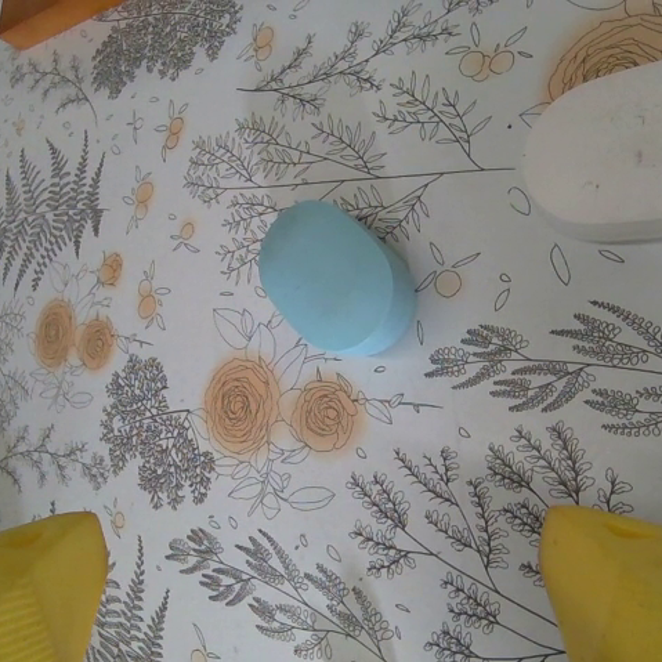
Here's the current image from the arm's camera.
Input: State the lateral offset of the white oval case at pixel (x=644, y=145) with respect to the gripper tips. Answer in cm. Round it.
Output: 8 centimeters to the right.
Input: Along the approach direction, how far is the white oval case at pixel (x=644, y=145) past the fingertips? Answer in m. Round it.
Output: Approx. 0.07 meters.
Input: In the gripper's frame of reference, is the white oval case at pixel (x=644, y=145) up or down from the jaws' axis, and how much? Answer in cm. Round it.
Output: 6 centimeters up.
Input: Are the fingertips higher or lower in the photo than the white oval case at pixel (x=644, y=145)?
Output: Lower.
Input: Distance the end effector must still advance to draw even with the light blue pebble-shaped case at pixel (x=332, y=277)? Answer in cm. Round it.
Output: Approx. 10 centimeters.
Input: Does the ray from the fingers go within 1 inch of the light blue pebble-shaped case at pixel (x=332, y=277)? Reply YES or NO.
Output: YES.
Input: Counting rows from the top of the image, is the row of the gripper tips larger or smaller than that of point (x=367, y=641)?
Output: Smaller.
